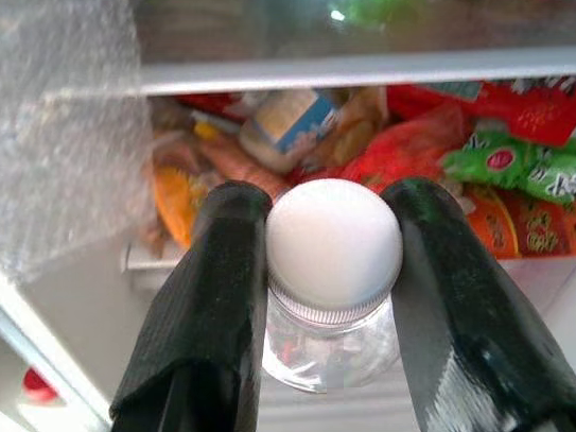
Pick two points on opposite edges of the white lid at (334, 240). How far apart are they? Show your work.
True size: about 2.8 cm
Edge pixels: (334, 179), (334, 323)
Size in the image = 323 - 179 = 144 px
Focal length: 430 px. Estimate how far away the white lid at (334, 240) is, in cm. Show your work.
Depth = focal length * true size / size in the image = 430 * 2.8 / 144 = 8.4 cm
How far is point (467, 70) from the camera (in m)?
0.343
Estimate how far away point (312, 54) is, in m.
0.367
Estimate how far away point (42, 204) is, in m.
0.260
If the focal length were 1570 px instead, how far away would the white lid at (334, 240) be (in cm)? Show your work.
Depth = focal length * true size / size in the image = 1570 * 2.8 / 144 = 30.5 cm
